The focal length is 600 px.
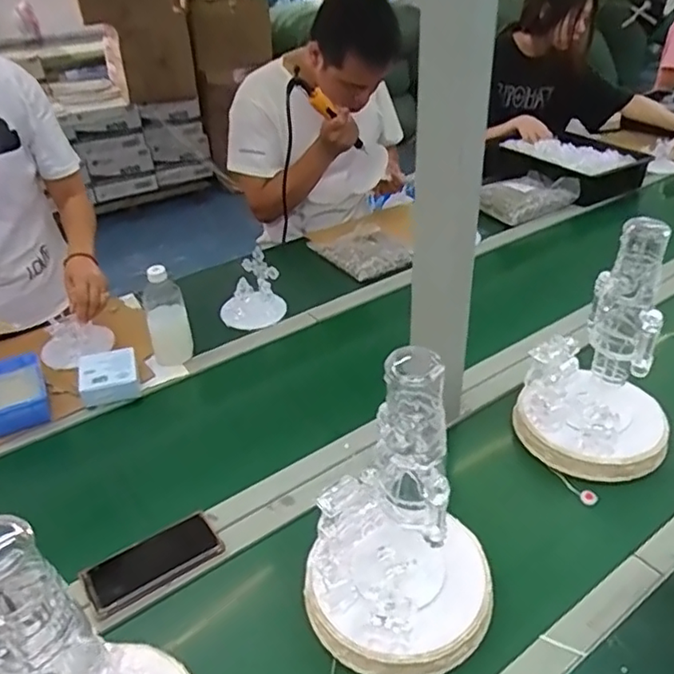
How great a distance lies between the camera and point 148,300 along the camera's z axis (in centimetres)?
100.6

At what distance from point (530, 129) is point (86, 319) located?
140.8 cm

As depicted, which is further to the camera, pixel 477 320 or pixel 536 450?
pixel 477 320

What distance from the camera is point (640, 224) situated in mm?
768

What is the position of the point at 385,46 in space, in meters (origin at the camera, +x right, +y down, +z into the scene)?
(0.106, -0.637, 1.318)

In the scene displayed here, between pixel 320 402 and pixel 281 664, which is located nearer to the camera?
pixel 281 664

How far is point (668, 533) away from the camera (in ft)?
2.50

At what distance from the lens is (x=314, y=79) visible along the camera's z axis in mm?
1305

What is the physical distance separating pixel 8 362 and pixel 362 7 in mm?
991

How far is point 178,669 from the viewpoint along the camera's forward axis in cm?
60.2

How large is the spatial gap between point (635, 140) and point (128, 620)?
219.1cm

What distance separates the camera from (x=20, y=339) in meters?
1.14

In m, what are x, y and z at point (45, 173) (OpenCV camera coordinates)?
(-0.509, -0.285, 1.046)

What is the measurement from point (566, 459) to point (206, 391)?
56.7 centimetres

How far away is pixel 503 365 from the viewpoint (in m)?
1.03

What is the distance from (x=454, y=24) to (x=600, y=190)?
117.7 cm

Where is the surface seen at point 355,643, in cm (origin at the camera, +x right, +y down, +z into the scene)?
(1.9, 31.5, 61.8)

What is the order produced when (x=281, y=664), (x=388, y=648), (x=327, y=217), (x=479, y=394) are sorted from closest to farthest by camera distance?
(x=388, y=648) → (x=281, y=664) → (x=479, y=394) → (x=327, y=217)

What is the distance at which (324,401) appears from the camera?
101.7 centimetres

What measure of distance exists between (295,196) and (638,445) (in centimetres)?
91.6

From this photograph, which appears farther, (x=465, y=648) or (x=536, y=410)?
(x=536, y=410)

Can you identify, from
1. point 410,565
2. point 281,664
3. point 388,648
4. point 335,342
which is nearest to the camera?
point 388,648

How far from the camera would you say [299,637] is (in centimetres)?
76.7
